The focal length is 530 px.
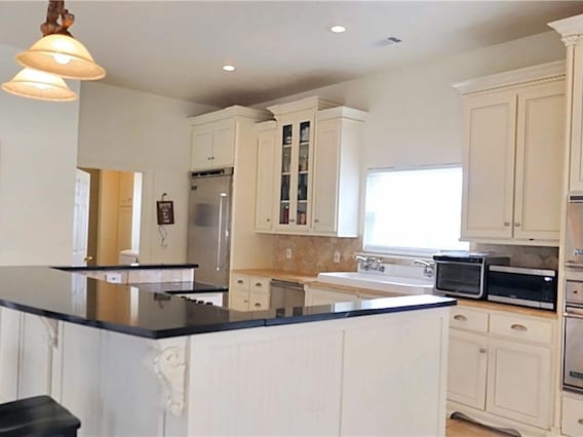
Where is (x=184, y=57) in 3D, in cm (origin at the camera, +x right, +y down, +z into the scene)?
(-95, -142, 465)

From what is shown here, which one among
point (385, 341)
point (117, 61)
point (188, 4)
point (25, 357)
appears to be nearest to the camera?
point (385, 341)

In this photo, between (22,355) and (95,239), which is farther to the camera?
(95,239)

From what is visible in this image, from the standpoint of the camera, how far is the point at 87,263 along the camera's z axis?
6718 mm

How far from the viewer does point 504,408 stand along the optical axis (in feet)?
11.3

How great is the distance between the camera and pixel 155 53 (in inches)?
179

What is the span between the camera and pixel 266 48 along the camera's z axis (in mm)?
4356

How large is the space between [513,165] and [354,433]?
2351 mm

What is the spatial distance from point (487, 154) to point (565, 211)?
2.53 ft

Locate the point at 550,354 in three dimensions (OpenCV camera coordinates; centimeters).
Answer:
(157, 83, 325)

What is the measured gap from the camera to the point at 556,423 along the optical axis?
10.4 ft

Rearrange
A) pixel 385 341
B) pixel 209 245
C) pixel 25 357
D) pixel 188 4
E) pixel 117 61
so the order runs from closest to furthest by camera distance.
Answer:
pixel 385 341 < pixel 25 357 < pixel 188 4 < pixel 117 61 < pixel 209 245

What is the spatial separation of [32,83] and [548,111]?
314cm

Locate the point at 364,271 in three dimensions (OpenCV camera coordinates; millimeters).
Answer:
(682, 492, 4939)

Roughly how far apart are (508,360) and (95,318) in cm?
273

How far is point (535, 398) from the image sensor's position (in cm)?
330

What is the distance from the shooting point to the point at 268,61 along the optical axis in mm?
4688

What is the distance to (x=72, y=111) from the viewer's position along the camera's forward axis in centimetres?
496

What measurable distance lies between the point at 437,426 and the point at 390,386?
43 centimetres

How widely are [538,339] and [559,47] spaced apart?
2.06 metres

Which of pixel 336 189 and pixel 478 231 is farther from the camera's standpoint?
pixel 336 189

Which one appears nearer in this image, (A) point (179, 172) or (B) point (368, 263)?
(B) point (368, 263)

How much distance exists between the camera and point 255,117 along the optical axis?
5.84 meters
